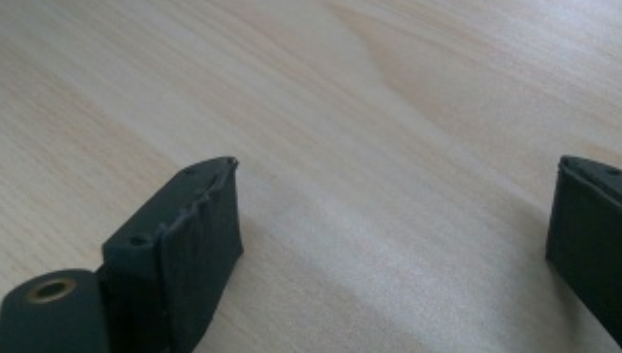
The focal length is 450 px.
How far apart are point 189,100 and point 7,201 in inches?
2.03

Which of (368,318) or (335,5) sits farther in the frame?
(335,5)

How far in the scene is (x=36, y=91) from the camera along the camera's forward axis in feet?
0.45

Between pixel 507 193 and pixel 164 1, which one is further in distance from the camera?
pixel 164 1

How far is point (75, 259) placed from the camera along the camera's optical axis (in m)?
0.11

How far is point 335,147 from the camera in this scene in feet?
0.40

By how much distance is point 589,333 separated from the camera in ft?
0.31

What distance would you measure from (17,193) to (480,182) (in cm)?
11.8

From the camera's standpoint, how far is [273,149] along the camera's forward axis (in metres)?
0.12

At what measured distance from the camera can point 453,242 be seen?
0.347 ft

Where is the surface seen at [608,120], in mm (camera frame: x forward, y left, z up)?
(117, -83, 15)

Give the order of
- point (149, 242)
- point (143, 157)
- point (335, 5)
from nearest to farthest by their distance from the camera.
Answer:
1. point (149, 242)
2. point (143, 157)
3. point (335, 5)

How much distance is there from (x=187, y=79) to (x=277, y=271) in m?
0.07

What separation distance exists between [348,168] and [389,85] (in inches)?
1.17

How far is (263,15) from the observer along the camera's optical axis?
0.14 m

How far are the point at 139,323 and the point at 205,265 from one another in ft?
0.04

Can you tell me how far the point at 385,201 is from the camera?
0.11 m

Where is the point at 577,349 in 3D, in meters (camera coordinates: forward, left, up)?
(0.093, -0.057, -0.037)

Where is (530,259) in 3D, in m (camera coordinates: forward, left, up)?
(0.102, -0.052, -0.019)

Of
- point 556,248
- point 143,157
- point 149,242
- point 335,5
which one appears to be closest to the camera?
point 149,242

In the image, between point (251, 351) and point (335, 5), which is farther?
point (335, 5)

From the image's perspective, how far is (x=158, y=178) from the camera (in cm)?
12.1

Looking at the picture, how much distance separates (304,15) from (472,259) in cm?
9.1
